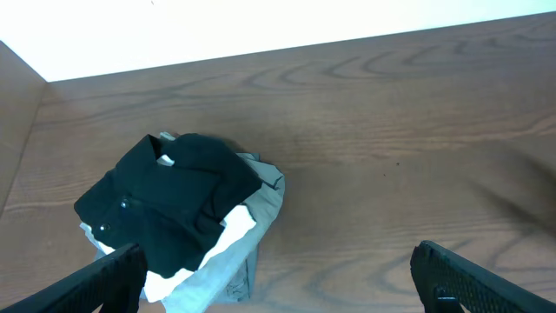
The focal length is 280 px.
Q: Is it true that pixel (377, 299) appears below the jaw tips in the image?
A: yes
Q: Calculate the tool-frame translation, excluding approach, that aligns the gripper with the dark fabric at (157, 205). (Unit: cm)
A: left: 17.4 cm, down: 16.6 cm
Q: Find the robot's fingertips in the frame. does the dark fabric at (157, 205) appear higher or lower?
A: higher
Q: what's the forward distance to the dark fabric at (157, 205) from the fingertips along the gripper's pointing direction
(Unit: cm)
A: 25.8 cm
